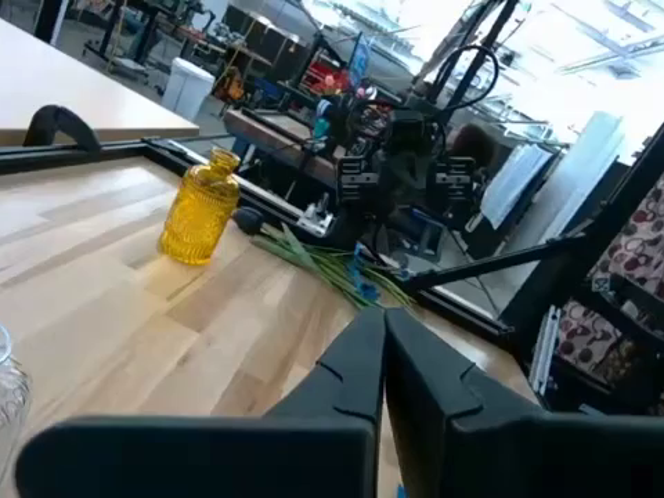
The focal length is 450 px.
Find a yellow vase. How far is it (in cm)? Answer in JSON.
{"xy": [206, 201], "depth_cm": 48.8}
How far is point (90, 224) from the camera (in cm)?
47.4
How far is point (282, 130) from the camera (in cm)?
185.5
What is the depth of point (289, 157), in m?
1.729
